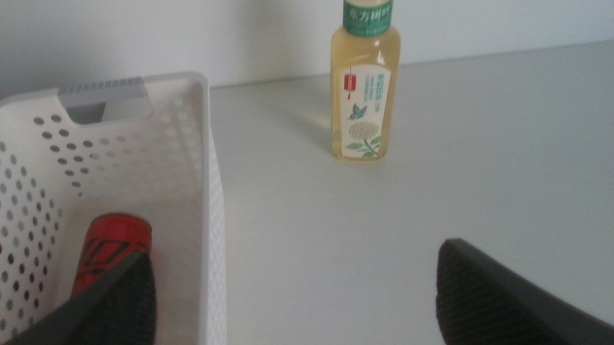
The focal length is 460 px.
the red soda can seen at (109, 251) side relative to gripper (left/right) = Left
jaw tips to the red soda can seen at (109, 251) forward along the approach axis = 238 mm
